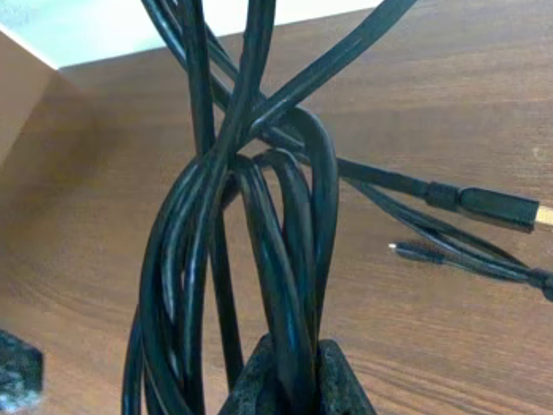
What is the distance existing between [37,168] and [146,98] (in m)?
0.247

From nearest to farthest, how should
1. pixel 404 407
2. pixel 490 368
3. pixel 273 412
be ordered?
pixel 273 412, pixel 490 368, pixel 404 407

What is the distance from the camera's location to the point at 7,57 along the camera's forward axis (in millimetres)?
960

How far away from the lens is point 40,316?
27.04 inches

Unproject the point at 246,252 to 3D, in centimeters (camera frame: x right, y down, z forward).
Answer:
(-3.0, 4.6, 53.2)

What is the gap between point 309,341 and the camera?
8.4cm

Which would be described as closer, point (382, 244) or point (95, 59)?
point (382, 244)

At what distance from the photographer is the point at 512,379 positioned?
0.343 meters

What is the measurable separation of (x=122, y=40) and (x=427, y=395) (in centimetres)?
72.6

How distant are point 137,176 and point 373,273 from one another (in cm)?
39.0

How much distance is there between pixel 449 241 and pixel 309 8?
0.366 metres

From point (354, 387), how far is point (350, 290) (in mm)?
374

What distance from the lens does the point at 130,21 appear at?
0.784m

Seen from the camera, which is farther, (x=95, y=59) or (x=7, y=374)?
(x=95, y=59)

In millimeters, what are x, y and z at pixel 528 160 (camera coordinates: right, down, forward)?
(203, -37, 400)

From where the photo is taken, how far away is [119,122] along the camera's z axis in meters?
0.791

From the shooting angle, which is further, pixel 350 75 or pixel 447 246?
pixel 350 75

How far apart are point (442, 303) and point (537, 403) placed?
0.093 meters

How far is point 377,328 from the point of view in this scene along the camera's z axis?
41.4 centimetres

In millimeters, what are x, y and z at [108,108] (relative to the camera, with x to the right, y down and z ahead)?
(-267, -159, 832)

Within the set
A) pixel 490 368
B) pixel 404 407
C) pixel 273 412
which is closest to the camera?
pixel 273 412

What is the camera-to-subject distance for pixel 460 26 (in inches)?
19.57

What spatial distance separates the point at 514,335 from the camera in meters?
0.354
